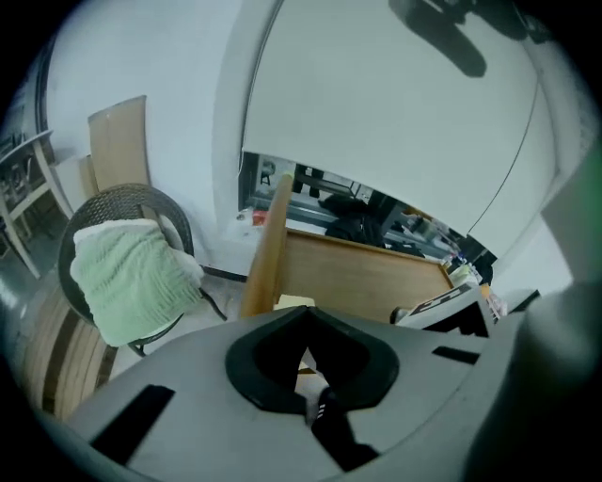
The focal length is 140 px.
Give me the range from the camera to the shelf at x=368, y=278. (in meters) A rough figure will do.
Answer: The shelf at x=368, y=278 sits about 0.32 m away.
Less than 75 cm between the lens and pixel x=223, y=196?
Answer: yes
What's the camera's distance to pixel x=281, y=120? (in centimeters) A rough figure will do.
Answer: Roughly 47 cm from the viewpoint.
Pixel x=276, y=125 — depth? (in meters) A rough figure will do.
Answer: 0.48 m or so.
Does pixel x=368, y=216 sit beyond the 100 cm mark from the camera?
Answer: no
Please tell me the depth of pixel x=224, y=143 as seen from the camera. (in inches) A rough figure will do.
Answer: Pixel x=224, y=143 sits about 16 in away.
